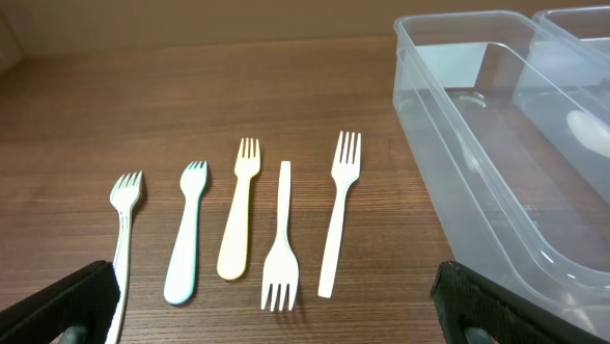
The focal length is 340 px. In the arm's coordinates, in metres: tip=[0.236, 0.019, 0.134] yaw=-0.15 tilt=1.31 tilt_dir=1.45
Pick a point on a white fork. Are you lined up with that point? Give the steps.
White fork: at (345, 168)
Where the gripper would land if lowered vertically: below the picture
Offset right in the picture ≈ 0.055 m
Offset up in the picture ≈ 0.197 m
Picture right, in the arm's axes = (cos(yaw), sin(yaw)) = (cos(-0.15), sin(-0.15)) = (0.989, -0.149)
Picture up, in the arm's axes = (-sin(yaw), cos(yaw)) = (0.149, 0.989)
Move = offset right × picture right + offset up × picture up = 0.055 × (0.989, -0.149) + 0.197 × (0.149, 0.989) = (0.084, 0.187) m
Target = tip + move = (0.236, 0.019) + (0.084, 0.187) = (0.320, 0.206) m
Length of the move = √(0.084² + 0.187²) = 0.205 m
Lined up (within 0.02 m)? 0.205 ≥ 0.02, so no
